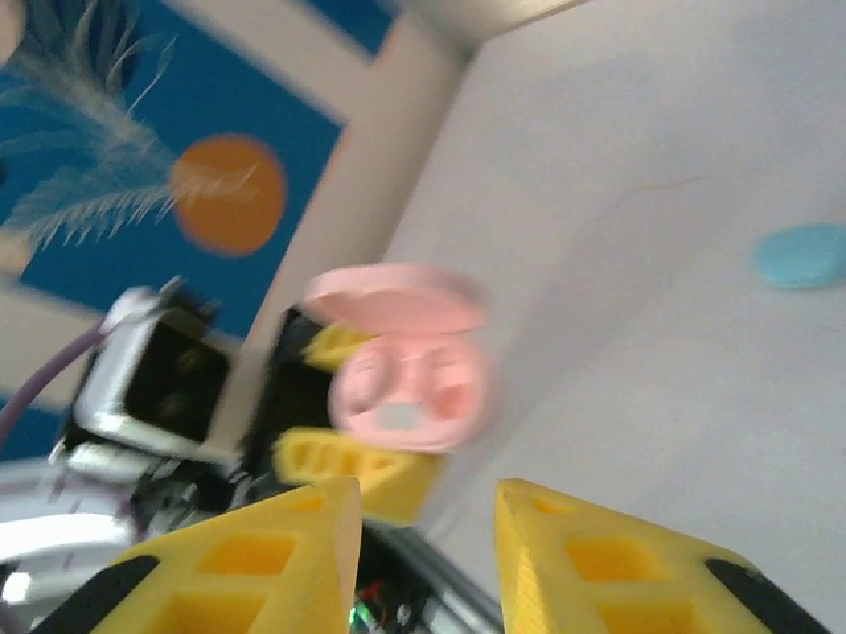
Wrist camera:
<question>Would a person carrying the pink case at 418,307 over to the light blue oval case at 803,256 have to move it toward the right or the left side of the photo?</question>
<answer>Right.</answer>
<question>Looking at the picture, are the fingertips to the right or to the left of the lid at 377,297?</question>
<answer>Right.</answer>
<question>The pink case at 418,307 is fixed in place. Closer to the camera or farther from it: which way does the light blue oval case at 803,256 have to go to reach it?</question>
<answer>Closer.</answer>
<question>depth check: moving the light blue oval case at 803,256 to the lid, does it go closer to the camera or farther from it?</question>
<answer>Closer.</answer>
